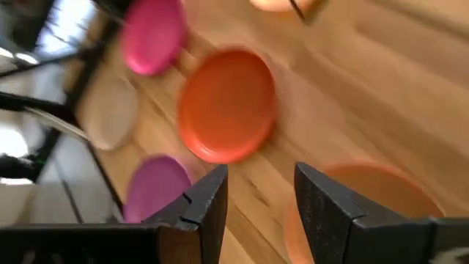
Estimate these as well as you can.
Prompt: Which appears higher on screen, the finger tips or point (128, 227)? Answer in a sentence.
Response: In the photo, the finger tips appear higher than point (128, 227).

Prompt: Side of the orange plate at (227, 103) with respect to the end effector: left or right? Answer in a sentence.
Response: With the gripper as reference, the orange plate at (227, 103) sits to the left.

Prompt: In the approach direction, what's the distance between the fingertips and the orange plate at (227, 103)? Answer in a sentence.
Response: The approach-axis offset between the TCP and the orange plate at (227, 103) is 12.4 inches.

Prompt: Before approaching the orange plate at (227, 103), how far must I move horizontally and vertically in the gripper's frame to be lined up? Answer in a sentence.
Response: In the gripper's own frame, pointing the fingers straight at the orange plate at (227, 103) calls for a shift of 1.3 inches left and 1.8 inches down.

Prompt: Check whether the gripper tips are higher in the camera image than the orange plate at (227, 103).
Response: No.

